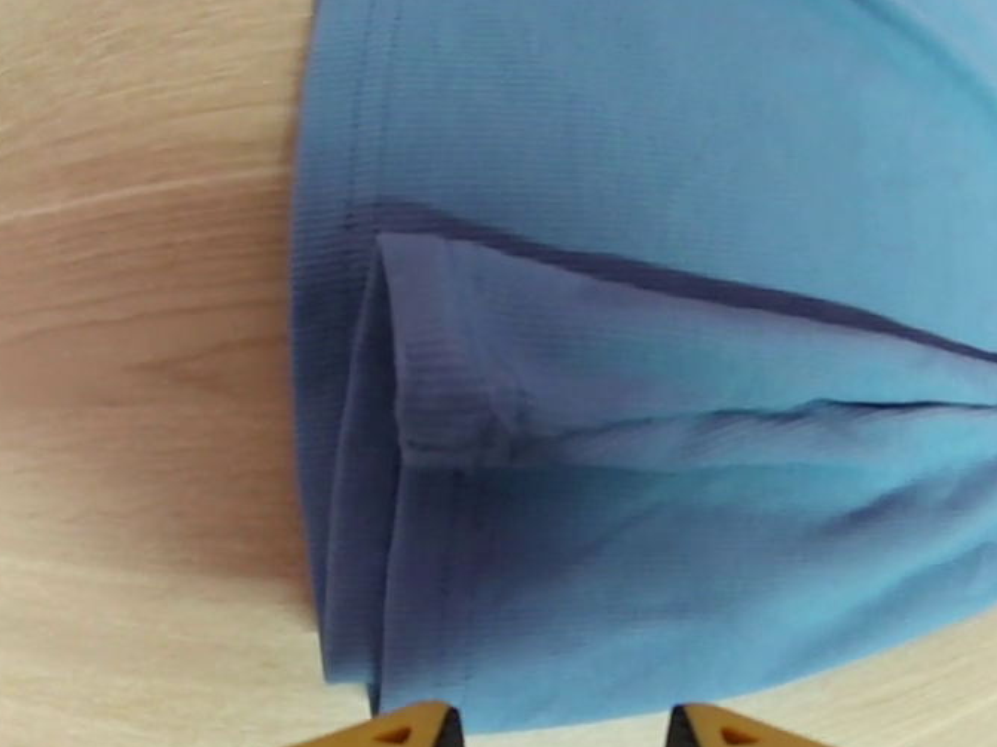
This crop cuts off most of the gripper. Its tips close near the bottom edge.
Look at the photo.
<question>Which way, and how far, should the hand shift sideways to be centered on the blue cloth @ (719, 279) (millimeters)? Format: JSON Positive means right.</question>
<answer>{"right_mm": 33}</answer>
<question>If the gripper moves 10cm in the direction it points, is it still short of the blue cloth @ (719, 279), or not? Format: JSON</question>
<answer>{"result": false}</answer>
